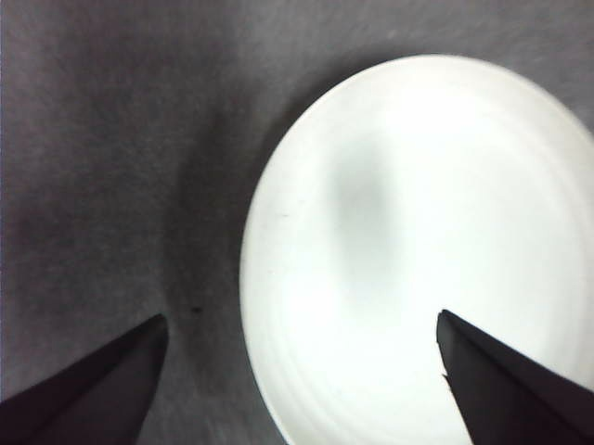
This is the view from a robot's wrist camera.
Prompt: The distance from the gripper fingertips to the white plate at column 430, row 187 is what? (Unit: centimeters) Answer in a sentence.
Response: The gap between the jaw tips and the white plate is about 12 cm.

